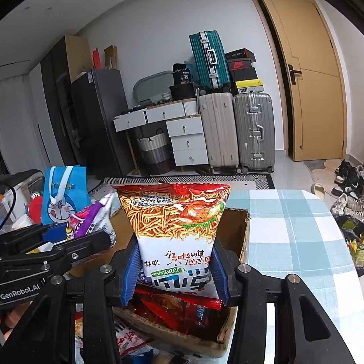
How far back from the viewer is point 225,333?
77 millimetres

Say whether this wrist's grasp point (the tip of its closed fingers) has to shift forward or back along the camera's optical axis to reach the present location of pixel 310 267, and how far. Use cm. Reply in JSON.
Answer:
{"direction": "forward", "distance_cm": 5.4}

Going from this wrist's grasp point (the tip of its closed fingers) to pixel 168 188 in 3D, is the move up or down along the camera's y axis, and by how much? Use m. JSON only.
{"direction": "up", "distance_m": 0.041}

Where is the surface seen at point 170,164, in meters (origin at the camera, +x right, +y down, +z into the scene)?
(-0.127, -0.195, 1.935)

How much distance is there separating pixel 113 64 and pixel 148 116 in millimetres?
1096

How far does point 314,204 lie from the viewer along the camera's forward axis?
30.5 cm

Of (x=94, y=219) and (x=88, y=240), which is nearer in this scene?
(x=88, y=240)

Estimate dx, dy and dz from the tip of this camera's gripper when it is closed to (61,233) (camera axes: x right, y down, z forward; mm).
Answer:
(-128, 9, 22)

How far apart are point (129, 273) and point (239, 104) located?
1534 millimetres

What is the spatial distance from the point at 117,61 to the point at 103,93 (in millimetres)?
637

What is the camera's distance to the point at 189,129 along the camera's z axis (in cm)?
158.2

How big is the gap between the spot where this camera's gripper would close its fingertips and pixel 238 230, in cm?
10.6

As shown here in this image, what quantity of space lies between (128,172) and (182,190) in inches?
82.14

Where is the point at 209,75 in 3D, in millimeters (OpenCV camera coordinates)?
(254, -956, 1316)

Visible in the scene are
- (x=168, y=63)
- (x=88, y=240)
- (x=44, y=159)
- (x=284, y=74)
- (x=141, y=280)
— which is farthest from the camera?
(x=44, y=159)

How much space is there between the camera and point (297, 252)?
0.701 feet

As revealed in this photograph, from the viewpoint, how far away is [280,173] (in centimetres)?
145.3

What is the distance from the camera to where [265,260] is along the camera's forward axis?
0.22 meters

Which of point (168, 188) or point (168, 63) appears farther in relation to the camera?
point (168, 63)

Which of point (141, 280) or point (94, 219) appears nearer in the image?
point (141, 280)

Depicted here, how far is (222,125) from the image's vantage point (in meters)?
1.46

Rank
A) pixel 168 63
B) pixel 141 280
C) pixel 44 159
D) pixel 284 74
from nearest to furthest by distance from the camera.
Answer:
pixel 141 280 < pixel 284 74 < pixel 168 63 < pixel 44 159

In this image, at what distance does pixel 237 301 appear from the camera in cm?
6.1

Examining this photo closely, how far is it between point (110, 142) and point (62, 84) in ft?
4.07

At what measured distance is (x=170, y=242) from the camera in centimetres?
9.7

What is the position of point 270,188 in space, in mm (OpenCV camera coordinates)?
(719, 45, 1257)

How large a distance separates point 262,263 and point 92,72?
2.18 metres
